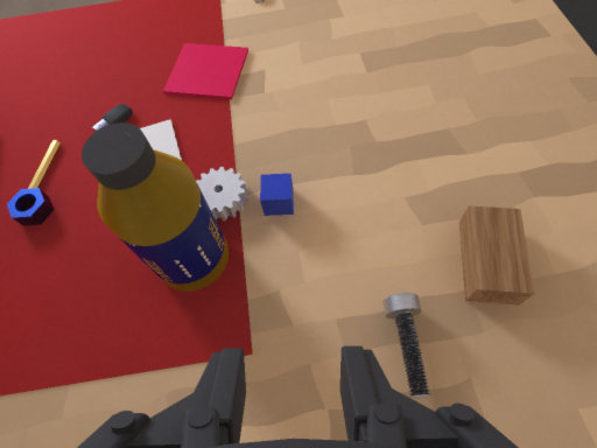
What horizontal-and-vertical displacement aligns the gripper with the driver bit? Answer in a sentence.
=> Move 0.205 meters to the left and 0.002 meters up to align with the driver bit.
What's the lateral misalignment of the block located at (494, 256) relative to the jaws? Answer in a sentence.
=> That's 0.130 meters to the right.
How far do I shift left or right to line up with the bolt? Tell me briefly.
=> Roughly 0.070 meters to the right for the bolt.
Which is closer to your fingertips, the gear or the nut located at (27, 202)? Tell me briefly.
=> Looks like the gear.
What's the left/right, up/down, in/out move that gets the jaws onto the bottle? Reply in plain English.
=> Looks like 0.068 meters to the left, 0.010 meters up and 0.111 meters forward.
